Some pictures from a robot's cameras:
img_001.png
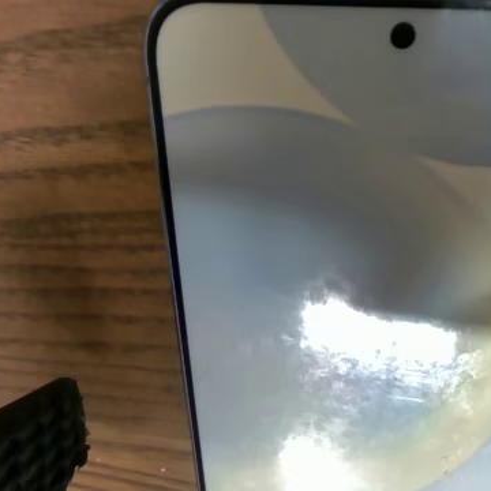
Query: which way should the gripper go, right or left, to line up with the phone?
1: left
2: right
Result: 2: right
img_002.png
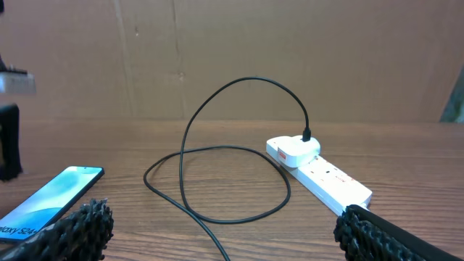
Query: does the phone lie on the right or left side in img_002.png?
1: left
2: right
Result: 1: left
